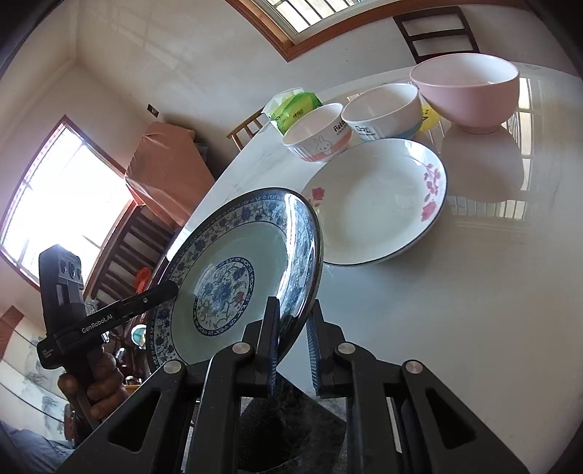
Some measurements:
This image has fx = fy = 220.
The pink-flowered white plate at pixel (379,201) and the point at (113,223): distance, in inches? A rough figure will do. Roughly 122 inches.
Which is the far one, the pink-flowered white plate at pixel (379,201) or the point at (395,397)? The pink-flowered white plate at pixel (379,201).
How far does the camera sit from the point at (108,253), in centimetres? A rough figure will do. Roughly 206 centimetres.
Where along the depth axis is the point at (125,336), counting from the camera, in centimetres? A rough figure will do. Roughly 184 centimetres.
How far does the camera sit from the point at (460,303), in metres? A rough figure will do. Roughly 0.12 metres.
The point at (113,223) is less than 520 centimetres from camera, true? Yes.
